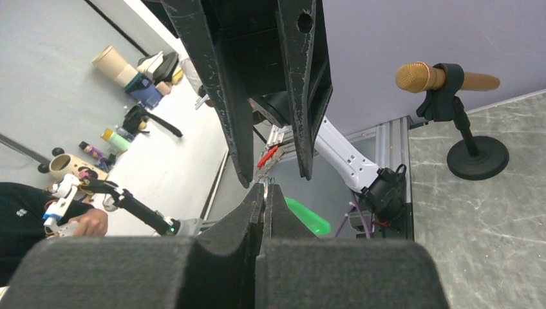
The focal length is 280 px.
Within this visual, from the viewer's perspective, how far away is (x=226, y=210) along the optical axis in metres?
2.493

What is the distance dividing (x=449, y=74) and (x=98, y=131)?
2.708 m

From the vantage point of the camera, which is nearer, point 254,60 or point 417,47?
point 254,60

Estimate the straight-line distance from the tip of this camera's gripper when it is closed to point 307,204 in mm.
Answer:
695

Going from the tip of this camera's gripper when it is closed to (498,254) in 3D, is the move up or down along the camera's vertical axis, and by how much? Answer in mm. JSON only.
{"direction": "down", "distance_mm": 156}

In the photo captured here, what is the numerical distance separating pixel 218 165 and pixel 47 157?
1.455m

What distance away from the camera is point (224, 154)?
314.9cm

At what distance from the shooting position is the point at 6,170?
192.5cm

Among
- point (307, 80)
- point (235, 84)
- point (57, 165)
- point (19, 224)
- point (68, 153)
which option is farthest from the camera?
point (68, 153)

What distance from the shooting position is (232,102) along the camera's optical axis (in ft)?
0.502

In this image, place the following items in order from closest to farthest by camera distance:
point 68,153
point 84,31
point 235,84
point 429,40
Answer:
point 235,84 → point 429,40 → point 68,153 → point 84,31

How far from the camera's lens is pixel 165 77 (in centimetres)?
284.3

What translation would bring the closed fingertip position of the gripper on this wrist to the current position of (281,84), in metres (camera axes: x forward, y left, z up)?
(0.047, -0.008, 0.067)

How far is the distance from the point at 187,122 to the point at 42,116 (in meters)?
1.158

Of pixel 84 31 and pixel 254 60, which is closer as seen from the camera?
pixel 254 60

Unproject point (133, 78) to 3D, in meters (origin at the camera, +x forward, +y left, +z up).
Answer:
(2.638, 1.373, 0.706)

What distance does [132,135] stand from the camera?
8.024ft

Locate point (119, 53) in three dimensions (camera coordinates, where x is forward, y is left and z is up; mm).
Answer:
(2770, 1586, 994)

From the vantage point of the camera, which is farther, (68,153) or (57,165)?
(68,153)

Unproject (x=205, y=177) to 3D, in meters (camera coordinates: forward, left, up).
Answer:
(2.874, 0.751, -0.255)

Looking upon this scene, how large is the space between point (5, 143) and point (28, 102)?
353mm

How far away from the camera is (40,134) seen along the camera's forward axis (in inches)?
83.23

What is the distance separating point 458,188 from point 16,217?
1.304 m

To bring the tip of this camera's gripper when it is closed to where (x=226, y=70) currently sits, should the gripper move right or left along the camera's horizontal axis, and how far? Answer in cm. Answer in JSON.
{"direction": "left", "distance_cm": 2.3}

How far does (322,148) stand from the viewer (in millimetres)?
527

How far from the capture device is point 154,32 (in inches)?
112.63

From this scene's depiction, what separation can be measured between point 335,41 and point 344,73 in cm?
9.2
